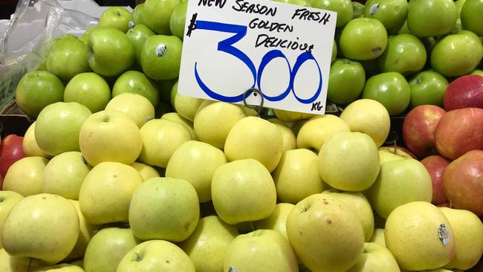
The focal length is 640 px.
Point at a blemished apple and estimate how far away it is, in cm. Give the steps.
Location: (164, 209)
Edge pixels: (129, 218), (198, 201)
Size in the image = √((198 − 129)² + (218 − 201)²) = 71 px
Physical size ≈ 7.4 cm
Depth = focal length × physical size ÷ size in the image = 640 × 7.4 ÷ 71 = 66.7 cm
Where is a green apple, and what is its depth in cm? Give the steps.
Location: (243, 192)
Edge pixels: (212, 181), (276, 202)
Size in the image = √((276 − 212)² + (202 − 181)²) = 67 px
Physical size ≈ 7.2 cm
Depth = focal length × physical size ÷ size in the image = 640 × 7.2 ÷ 67 = 68.8 cm
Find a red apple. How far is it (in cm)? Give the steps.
Location: (465, 182)
Edge pixels: (465, 209), (467, 151)
Size in the image = √((467 − 465)² + (209 − 151)²) = 58 px
Physical size ≈ 6.8 cm
Depth = focal length × physical size ÷ size in the image = 640 × 6.8 ÷ 58 = 75.0 cm
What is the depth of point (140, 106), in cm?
85.1
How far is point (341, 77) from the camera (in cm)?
95.8
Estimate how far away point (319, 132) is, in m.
0.798
